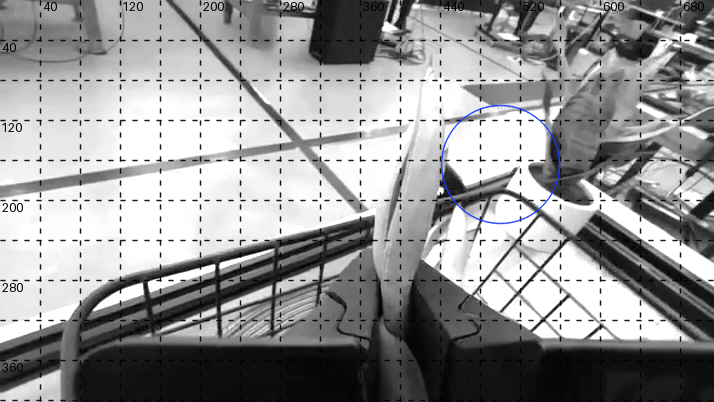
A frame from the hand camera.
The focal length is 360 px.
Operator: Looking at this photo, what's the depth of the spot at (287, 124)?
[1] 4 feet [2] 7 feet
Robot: 2
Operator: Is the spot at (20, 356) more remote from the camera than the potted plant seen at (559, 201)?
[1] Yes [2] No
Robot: 2
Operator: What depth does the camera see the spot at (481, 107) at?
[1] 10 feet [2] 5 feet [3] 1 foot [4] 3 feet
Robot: 1
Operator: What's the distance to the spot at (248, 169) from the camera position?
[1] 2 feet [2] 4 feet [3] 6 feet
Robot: 3
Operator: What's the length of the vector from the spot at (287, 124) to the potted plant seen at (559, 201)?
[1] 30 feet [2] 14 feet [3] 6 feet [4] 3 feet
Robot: 3
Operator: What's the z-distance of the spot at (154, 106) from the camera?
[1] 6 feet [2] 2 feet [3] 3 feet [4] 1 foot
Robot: 1
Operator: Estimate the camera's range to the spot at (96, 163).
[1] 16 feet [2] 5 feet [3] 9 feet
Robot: 2
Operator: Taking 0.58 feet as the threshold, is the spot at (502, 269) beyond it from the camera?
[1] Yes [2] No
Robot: 1
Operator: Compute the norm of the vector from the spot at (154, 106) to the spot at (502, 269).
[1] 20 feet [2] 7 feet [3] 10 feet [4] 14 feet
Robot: 2
